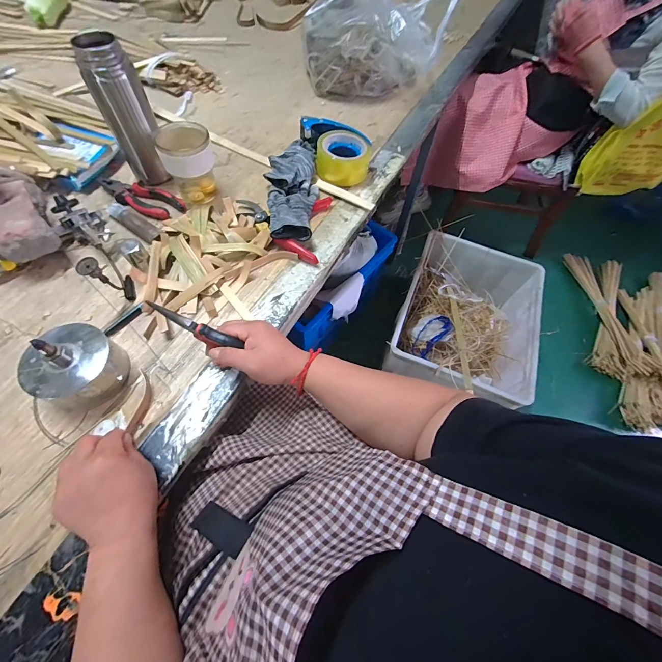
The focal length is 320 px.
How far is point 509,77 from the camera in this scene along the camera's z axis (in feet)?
3.217

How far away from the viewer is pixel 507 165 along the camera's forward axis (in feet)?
3.407

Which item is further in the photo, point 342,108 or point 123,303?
point 342,108

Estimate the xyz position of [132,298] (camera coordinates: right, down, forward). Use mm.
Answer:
(-311, -51, 501)

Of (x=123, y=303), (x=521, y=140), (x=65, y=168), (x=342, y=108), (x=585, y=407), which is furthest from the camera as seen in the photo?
(x=585, y=407)

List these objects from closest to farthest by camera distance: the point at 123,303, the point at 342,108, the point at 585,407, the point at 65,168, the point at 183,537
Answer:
the point at 183,537, the point at 123,303, the point at 65,168, the point at 342,108, the point at 585,407

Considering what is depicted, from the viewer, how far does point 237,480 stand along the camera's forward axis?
40.3 cm

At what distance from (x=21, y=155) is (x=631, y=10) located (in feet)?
4.553

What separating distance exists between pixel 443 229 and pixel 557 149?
1.396ft

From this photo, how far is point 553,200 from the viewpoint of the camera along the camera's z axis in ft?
4.033

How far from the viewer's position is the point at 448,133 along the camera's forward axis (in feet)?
3.353

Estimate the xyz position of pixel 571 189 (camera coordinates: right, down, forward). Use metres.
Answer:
(0.838, -0.494, 1.114)

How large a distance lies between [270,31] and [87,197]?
0.758 m

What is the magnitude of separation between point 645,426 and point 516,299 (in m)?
0.630

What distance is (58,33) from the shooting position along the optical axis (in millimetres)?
842

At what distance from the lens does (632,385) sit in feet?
3.918

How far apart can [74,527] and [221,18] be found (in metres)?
1.272

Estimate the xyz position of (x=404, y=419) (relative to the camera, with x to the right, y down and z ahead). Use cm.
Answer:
(8.9, 10.8, 38.9)

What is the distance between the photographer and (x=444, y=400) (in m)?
0.396

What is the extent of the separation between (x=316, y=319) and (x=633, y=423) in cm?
120.3

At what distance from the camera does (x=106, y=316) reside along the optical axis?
1.586 feet

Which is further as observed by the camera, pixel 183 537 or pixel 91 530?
pixel 183 537
